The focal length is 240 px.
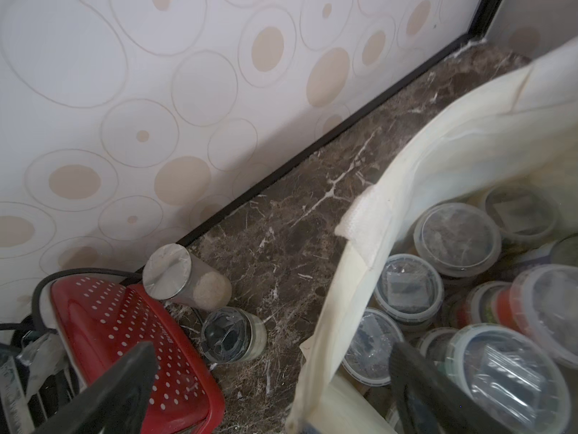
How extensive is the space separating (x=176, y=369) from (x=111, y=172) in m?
0.283

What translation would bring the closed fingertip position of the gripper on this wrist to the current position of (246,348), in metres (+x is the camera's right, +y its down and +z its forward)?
(-0.049, 0.106, 0.212)

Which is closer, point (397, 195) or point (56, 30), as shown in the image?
point (397, 195)

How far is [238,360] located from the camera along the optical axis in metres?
0.314

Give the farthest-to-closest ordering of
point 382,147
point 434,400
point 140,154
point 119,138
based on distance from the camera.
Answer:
point 382,147
point 140,154
point 119,138
point 434,400

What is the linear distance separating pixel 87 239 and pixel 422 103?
0.697 metres

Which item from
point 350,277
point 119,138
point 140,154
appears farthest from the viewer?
point 140,154

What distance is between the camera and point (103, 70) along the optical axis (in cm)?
26.5

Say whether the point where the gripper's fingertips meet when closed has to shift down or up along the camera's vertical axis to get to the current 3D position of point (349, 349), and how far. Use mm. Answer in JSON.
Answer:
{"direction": "down", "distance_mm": 84}

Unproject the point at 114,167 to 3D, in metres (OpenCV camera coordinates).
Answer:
(-0.263, -0.069, 0.346)

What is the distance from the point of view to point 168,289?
0.294 metres

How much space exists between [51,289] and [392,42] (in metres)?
0.699

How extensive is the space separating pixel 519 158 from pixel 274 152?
38.5cm

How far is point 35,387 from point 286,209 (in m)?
0.396

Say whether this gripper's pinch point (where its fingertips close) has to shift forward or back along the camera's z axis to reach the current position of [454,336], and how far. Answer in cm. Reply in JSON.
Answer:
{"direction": "forward", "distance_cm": 11.0}

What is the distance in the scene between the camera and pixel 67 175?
31.4 centimetres

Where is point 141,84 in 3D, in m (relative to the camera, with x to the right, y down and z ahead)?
(-0.190, -0.159, 0.298)

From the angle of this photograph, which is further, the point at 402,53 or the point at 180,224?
the point at 402,53

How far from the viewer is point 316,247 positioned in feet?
1.459

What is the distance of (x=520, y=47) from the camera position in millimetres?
591

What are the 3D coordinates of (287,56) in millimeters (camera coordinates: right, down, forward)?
(-5, -245, 395)

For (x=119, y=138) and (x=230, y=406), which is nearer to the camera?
(x=119, y=138)

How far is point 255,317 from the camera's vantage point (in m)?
0.392

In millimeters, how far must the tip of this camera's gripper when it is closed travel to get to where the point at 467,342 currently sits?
180

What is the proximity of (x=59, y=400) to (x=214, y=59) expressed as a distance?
40.0 cm

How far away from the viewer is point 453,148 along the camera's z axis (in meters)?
0.216

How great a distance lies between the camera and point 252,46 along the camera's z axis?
1.156ft
